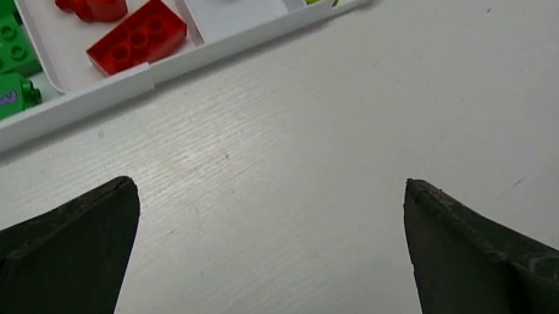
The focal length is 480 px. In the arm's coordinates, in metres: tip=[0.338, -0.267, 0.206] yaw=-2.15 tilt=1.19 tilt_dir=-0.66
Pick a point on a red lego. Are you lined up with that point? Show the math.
Red lego: pixel (153, 32)
Going straight down, the gripper lands at: (221, 239)
Error right in the picture ≈ -0.056 m
Error up in the picture ≈ 0.138 m
Picture right, in the arm's axes = (cos(yaw), sin(yaw)) = (cos(-2.15), sin(-2.15)) = (-0.547, -0.837)
Picture up, in the arm's axes = (-sin(yaw), cos(yaw)) = (0.837, -0.547)
Move = error right × picture right + error up × picture up = -0.056 × (-0.547, -0.837) + 0.138 × (0.837, -0.547) = (0.146, -0.029) m
Goal = tip + move = (0.338, -0.267) + (0.146, -0.029) = (0.484, -0.296) m
Length of the move = √(0.146² + (-0.029)²) = 0.149 m
Lined up (within 0.02 m)? 0.149 ≥ 0.02, so no
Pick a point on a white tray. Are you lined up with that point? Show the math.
White tray: pixel (239, 11)
Going straight down, the gripper lands at: (221, 239)
Error right in the picture ≈ 0.005 m
Error up in the picture ≈ 0.174 m
Picture right, in the arm's axes = (cos(yaw), sin(yaw)) = (cos(-2.15), sin(-2.15)) = (-0.547, -0.837)
Picture up, in the arm's axes = (-sin(yaw), cos(yaw)) = (0.837, -0.547)
Move = error right × picture right + error up × picture up = 0.005 × (-0.547, -0.837) + 0.174 × (0.837, -0.547) = (0.143, -0.099) m
Goal = tip + move = (0.338, -0.267) + (0.143, -0.099) = (0.481, -0.366) m
Length of the move = √(0.143² + (-0.099)²) = 0.174 m
Lined up (within 0.02 m)? 0.174 ≥ 0.02, so no
